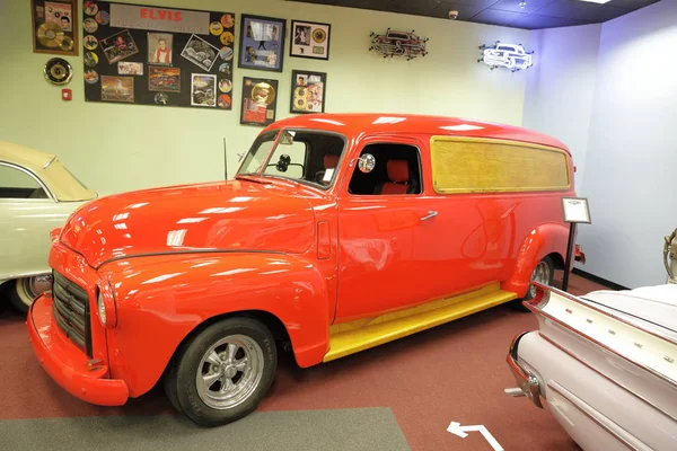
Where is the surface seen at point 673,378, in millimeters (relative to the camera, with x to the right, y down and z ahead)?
(1143, 522, 1486)

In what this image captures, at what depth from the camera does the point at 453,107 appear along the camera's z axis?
6.21 meters

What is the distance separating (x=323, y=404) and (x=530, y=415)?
4.08ft

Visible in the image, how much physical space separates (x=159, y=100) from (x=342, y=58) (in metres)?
2.36

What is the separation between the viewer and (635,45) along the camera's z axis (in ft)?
16.0

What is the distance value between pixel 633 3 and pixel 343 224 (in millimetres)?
4483

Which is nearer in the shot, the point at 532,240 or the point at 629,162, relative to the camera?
the point at 532,240

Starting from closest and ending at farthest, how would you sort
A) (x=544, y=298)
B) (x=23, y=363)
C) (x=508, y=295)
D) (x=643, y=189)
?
(x=544, y=298) < (x=23, y=363) < (x=508, y=295) < (x=643, y=189)

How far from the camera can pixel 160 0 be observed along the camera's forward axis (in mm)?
5098

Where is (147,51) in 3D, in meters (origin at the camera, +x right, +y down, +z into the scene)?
(-2.26, -2.06, 5.14)

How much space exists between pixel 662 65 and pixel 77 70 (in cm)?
647

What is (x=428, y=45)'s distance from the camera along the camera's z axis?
5938 mm

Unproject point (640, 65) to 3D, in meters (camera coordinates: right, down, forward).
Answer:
(3.35, -1.77, 4.82)

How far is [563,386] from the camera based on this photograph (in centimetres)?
194

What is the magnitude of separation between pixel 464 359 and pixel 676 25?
4.08 meters

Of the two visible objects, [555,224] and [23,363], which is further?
[555,224]

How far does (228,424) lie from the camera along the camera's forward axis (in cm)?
237

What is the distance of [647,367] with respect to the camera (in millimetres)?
1552

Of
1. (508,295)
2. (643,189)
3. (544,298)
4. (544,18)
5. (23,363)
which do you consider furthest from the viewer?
(544,18)

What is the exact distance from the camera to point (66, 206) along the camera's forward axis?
11.5ft

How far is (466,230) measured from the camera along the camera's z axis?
3.36 metres

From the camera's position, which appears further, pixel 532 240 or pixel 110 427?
pixel 532 240

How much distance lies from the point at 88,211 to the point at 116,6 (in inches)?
146
